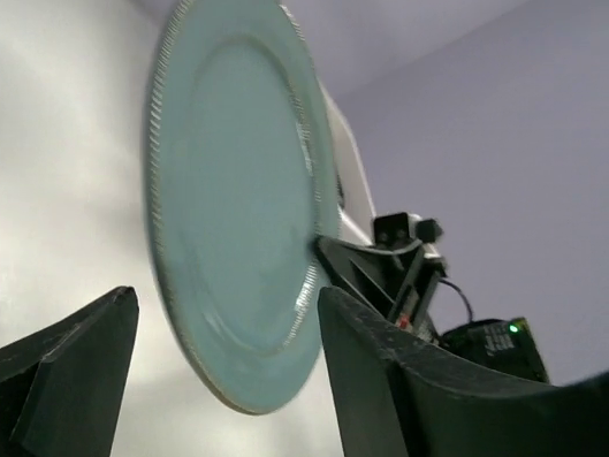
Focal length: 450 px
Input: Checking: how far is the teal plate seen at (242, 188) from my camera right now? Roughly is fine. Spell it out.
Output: twenty-three centimetres
